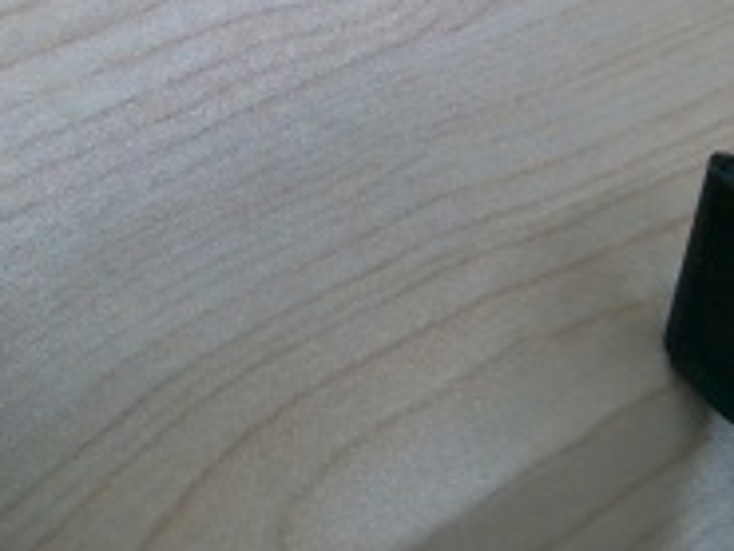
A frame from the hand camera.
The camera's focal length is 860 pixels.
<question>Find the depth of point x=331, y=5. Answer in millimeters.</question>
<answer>114</answer>
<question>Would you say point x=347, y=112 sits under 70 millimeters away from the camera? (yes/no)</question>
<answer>no</answer>
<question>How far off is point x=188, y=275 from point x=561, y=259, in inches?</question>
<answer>2</answer>
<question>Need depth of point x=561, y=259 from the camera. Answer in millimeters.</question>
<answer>110</answer>
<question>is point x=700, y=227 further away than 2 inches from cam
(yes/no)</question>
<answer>yes</answer>
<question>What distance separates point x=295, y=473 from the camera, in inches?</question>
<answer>4</answer>
